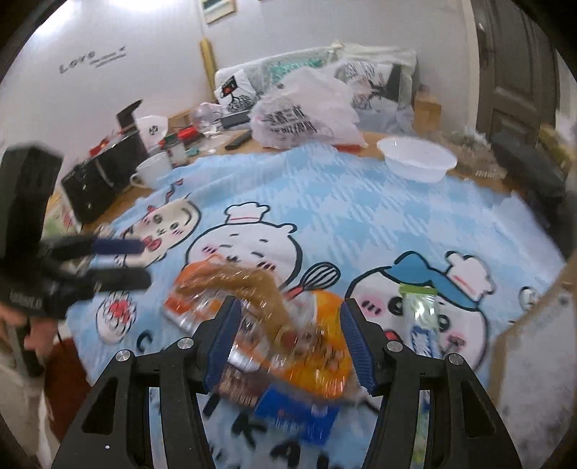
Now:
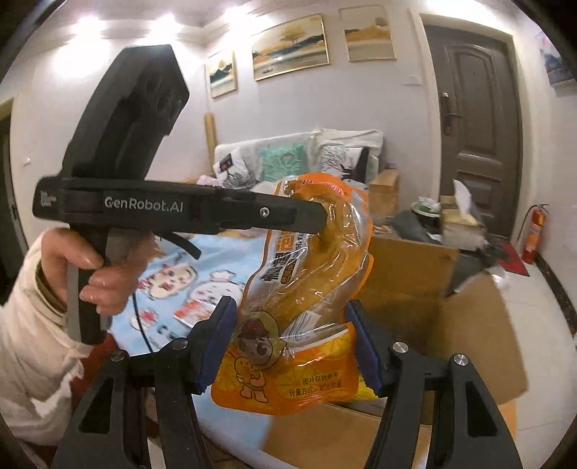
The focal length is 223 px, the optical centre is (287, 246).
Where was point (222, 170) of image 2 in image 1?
[225, 94]
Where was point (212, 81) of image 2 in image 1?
[205, 7]
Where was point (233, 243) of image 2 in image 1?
[255, 160]
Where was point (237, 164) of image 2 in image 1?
[242, 85]
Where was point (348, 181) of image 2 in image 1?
[379, 98]
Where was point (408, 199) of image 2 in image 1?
[442, 127]
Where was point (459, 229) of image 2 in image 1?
out of view
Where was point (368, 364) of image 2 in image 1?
on the gripper
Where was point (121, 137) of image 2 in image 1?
moved
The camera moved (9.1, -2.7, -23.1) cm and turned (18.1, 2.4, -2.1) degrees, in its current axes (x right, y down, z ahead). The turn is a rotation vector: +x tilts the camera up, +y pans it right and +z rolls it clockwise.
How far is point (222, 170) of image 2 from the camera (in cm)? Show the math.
Match in image 1: (225, 94)
Lens distortion: too large to triangulate
Estimated depth ≈ 212.4 cm
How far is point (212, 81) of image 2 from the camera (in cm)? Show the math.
Match in image 1: (205, 7)
Lens distortion: too large to triangulate
Estimated depth ≈ 195.9 cm
